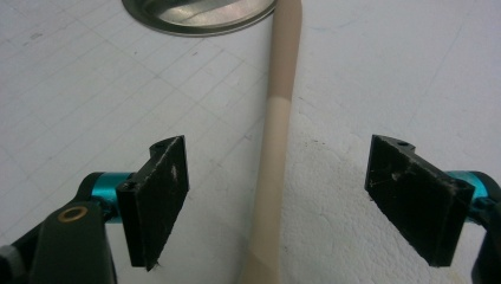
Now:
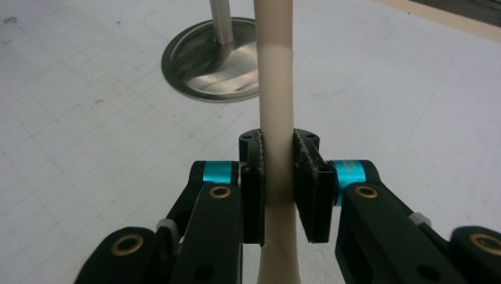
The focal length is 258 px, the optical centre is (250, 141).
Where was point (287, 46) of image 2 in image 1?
out of view
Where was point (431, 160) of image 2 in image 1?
[462, 103]
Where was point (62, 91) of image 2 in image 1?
out of view
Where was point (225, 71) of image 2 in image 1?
[202, 2]
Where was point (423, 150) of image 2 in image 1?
[451, 92]
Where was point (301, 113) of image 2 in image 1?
[299, 48]
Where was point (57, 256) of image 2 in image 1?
out of view
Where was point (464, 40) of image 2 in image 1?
out of view
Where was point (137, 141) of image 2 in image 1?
[86, 83]
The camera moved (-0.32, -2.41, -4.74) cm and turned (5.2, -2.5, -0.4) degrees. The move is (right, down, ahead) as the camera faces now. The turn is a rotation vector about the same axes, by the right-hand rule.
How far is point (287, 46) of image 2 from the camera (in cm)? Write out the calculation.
In image 1: out of view, so can't triangulate
Depth by eye ≈ 9.6 cm
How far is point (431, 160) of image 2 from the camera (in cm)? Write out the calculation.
In image 1: (462, 103)
Lens distortion: small
Without the rotation = (462, 103) rotated by (-5.2, 2.5, 0.4) degrees = (480, 127)
Disparity in x = 480 − 431 = 49 px
Pixels from centre = 480 − 250 = 230 px
Depth = (focal length × move right − pixels from centre × move ahead) / disparity = (258 × (-0.32) − 230 × (-4.74)) / 49 = (-82.56 − (-1090.2)) / 49 = 1007.64 / 49 = 20.6 cm
